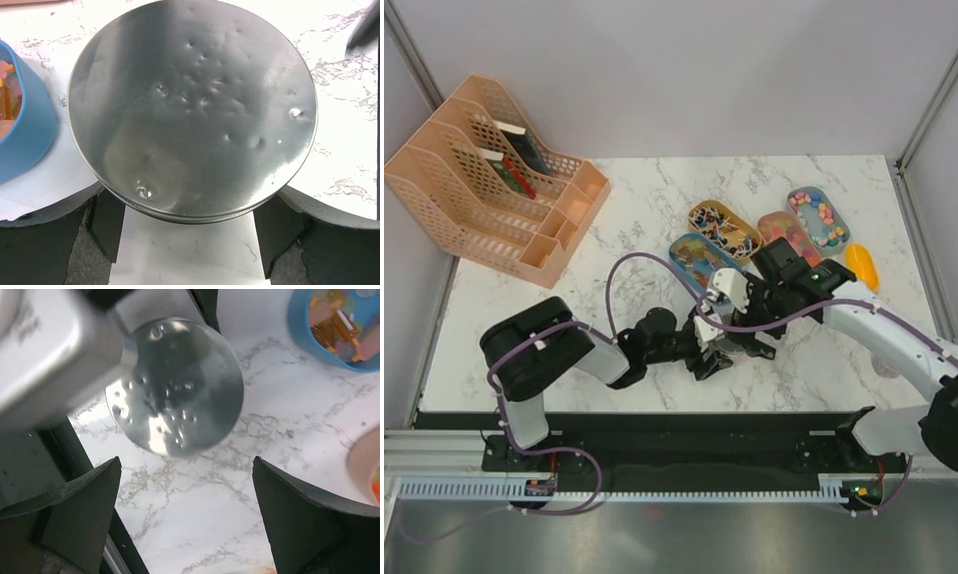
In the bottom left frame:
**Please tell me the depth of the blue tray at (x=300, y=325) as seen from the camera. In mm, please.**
189 mm from the camera.

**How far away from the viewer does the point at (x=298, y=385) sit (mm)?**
I'd say 240 mm.

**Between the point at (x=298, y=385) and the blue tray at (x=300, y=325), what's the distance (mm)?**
Approximately 68 mm.

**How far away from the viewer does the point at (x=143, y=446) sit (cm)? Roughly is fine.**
15 cm.

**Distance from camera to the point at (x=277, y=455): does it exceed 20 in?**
no

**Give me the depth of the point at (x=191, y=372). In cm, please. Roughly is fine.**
Approximately 13 cm.

